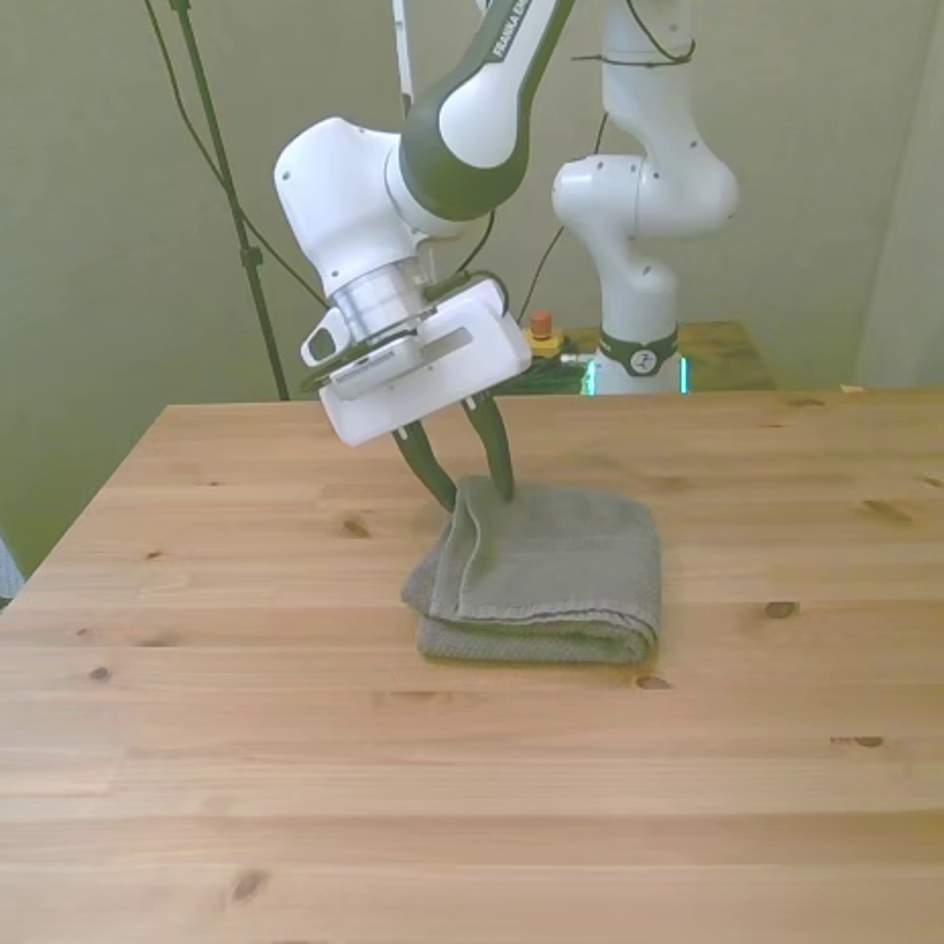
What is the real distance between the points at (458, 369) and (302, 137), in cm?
22.0
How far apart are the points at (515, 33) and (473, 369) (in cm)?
26.3
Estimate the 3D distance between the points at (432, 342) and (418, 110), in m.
0.179
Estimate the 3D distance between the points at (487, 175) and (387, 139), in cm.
13.6
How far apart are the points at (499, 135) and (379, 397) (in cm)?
24.3
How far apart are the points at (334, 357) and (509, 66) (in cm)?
27.5
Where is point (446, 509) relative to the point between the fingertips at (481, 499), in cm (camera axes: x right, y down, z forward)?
-3.2, 0.9, 0.4
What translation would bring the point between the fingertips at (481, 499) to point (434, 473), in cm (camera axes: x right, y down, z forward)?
-4.3, -2.4, 0.3
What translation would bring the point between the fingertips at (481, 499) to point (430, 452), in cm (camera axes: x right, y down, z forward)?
-4.7, -4.2, 0.8
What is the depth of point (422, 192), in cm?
61.1
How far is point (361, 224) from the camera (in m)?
0.646
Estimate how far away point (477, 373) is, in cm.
66.4
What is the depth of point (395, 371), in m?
0.695
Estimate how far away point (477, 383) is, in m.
0.668
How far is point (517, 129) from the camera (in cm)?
61.3
